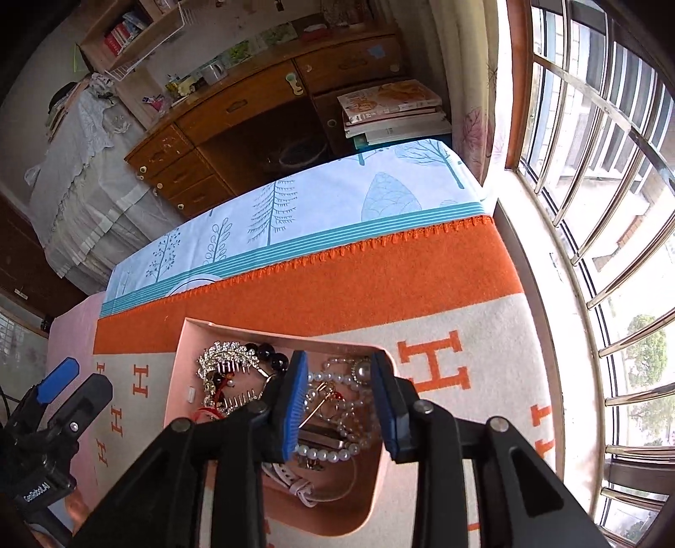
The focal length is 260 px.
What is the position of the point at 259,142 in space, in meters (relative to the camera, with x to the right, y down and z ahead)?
(-0.406, -0.757, 1.121)

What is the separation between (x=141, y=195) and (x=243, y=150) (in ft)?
1.84

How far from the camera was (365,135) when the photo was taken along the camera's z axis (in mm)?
568

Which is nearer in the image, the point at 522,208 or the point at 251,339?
the point at 251,339

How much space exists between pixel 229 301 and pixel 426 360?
7.71 inches

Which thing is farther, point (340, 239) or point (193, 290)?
point (193, 290)

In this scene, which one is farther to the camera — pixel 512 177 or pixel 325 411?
pixel 512 177

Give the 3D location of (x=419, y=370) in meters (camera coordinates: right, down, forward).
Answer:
(0.057, 0.057, 0.170)

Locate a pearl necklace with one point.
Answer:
(333, 453)

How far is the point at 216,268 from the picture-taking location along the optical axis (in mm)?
280

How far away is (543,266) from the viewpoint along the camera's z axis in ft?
1.58

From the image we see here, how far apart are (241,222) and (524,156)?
79.5 cm

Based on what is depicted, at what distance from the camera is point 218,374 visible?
19.6 centimetres

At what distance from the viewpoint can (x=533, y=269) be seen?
49.1 cm

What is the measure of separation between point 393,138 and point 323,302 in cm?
53.0

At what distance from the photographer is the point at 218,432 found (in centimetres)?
6.9

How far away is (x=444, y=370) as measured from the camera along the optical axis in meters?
0.16

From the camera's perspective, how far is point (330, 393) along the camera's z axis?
0.564ft
